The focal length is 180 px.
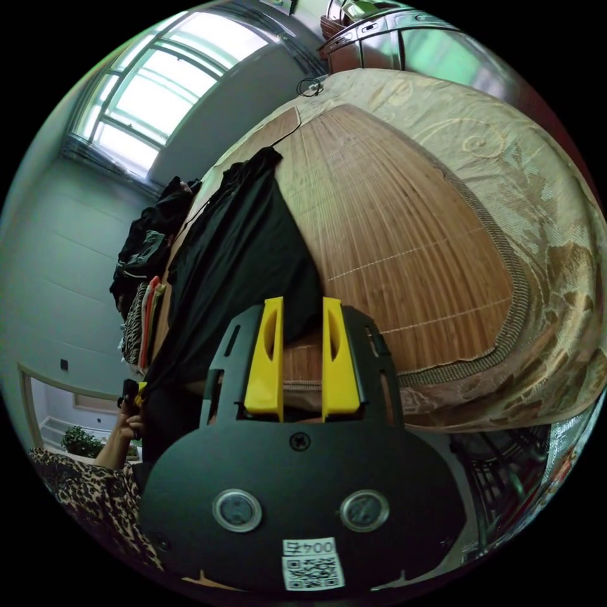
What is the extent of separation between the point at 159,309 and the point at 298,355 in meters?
1.027

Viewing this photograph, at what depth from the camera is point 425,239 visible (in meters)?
0.173

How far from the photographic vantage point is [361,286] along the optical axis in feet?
0.681

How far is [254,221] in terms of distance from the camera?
1.322 feet

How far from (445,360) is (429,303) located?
0.192 feet

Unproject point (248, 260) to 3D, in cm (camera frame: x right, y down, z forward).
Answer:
(-12.2, -10.4, 36.5)

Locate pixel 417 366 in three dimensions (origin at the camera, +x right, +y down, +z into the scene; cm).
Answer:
(10.9, 5.6, 14.6)

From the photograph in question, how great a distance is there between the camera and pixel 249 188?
0.518 meters

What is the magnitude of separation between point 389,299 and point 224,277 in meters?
0.366

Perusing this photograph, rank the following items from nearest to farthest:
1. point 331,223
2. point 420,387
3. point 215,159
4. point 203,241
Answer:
point 420,387 < point 331,223 < point 203,241 < point 215,159

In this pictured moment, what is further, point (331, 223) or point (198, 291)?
point (198, 291)

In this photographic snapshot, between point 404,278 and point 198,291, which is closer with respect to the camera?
point 404,278

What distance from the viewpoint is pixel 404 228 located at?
192 mm

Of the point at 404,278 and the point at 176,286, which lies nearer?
the point at 404,278

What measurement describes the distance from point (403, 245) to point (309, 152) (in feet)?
1.462

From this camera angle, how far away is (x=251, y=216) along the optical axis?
0.428 m

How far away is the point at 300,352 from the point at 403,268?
0.551 feet

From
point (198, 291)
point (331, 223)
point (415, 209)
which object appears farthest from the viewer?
point (198, 291)

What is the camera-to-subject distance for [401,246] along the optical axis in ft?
0.623

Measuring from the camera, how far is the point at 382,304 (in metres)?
0.186

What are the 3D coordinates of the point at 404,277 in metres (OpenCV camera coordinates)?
(0.111, -0.034, 0.178)

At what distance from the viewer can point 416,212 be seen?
0.187 m

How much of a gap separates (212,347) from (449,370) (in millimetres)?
410
